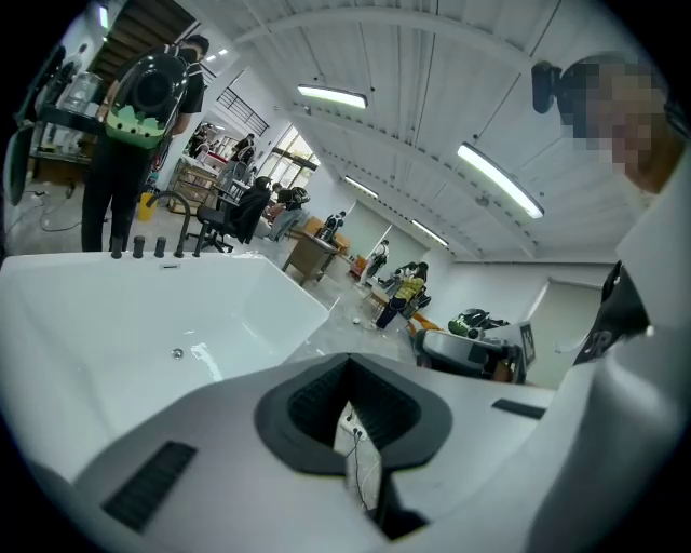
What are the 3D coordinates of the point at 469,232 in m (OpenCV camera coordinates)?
(2.907, -0.992, 3.288)

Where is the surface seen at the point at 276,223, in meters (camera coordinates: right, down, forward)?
(-1.426, -1.059, 3.128)

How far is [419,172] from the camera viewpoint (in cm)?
263.2

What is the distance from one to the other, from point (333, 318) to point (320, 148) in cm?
444.1

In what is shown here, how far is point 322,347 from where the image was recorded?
169.7 cm

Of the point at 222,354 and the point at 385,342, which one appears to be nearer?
the point at 222,354

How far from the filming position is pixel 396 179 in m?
3.413

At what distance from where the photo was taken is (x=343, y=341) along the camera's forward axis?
1995mm

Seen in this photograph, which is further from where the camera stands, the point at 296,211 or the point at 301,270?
the point at 296,211

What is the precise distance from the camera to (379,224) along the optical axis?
4376mm

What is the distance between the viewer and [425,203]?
11.674 feet

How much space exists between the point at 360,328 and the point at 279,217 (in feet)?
8.629

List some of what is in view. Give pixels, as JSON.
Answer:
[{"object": "bathtub", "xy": [96, 313]}, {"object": "drain stopper", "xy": [178, 352]}]

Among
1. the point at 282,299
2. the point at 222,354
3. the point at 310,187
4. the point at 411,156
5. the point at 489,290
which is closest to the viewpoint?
the point at 222,354

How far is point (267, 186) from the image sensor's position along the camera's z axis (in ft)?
5.619

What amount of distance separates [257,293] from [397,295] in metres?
2.152

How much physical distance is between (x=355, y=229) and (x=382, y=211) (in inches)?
35.92

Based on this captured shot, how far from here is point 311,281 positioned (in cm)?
299.2
